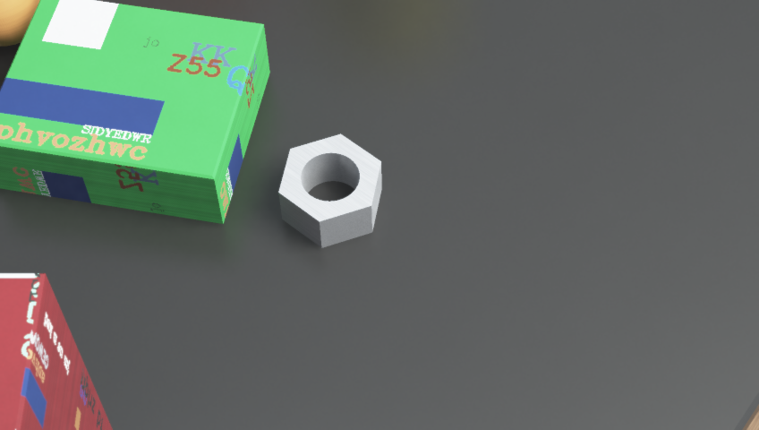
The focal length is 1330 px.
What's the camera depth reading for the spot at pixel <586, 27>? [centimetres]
Around 51.2 cm.
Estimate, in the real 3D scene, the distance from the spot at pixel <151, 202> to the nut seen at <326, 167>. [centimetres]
Around 6.2 cm.
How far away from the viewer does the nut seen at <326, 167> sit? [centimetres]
Around 46.7 cm.
